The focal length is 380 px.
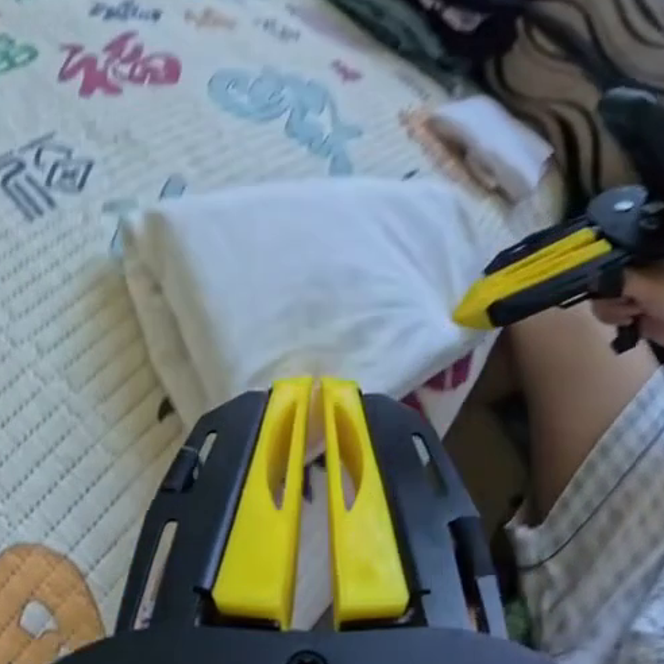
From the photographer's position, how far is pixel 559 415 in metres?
0.43

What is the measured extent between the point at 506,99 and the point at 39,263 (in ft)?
3.96

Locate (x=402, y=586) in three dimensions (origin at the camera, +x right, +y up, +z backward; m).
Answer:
(0.014, -0.046, -0.059)

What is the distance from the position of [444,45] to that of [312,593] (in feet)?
3.47

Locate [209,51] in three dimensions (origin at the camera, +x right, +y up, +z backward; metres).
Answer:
(-0.156, 0.375, -0.414)

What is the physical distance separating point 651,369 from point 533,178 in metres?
0.38

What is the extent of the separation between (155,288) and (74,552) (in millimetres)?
178

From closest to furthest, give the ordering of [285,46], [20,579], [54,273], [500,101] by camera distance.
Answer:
[20,579] → [54,273] → [285,46] → [500,101]

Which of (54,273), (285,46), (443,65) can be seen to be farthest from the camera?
(443,65)

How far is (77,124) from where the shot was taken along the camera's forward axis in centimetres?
28.0

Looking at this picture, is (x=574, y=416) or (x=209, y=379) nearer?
(x=209, y=379)

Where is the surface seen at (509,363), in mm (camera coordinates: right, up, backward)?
(277, -45, -554)

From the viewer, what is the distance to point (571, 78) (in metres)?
0.84

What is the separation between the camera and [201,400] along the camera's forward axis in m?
0.23

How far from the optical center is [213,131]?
13.84 inches

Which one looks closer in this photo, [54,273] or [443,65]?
[54,273]

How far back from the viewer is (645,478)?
0.987 feet

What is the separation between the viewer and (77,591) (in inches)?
6.13

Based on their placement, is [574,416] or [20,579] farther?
[574,416]

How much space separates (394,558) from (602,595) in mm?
371

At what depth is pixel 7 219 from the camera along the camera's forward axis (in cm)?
22.0

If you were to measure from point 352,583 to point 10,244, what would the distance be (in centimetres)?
30.8

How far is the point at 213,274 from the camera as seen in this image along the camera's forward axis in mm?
225
